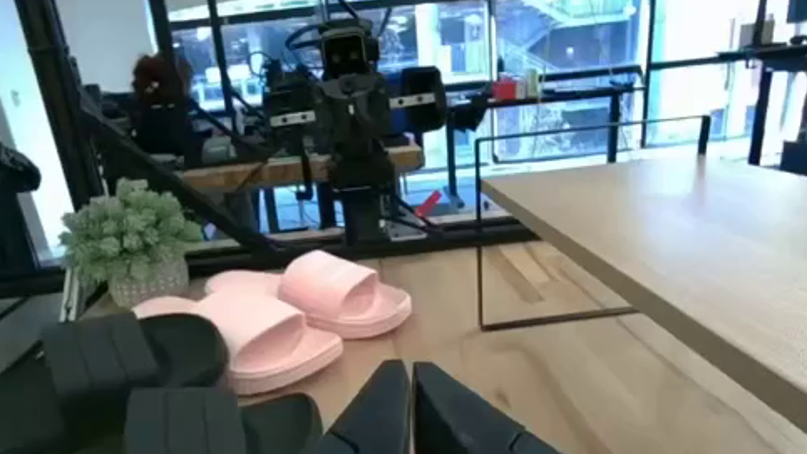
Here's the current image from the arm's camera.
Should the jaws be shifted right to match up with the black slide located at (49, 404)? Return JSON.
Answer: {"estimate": false}
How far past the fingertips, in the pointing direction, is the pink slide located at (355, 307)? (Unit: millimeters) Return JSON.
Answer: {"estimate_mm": 416}
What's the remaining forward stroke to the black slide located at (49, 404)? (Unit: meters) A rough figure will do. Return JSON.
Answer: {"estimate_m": 0.26}
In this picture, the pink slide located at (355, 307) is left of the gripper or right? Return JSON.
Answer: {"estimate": "left"}
